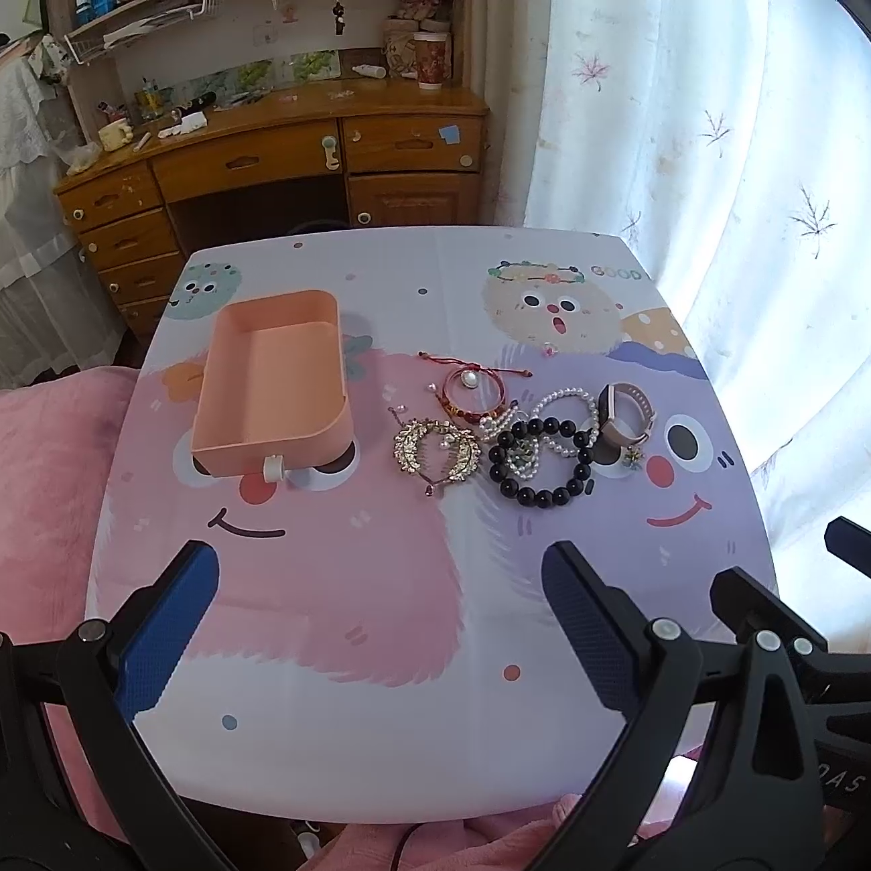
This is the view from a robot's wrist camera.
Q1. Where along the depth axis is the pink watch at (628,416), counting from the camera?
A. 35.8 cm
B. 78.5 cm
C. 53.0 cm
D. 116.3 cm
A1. A

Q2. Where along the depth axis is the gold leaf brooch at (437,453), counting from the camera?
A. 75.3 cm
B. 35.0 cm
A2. B

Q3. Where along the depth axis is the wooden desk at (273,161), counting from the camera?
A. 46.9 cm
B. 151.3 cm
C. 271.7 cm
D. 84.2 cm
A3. D

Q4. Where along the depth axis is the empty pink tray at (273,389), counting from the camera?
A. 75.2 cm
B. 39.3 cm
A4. B

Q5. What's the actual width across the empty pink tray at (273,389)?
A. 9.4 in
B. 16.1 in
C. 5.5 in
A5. C

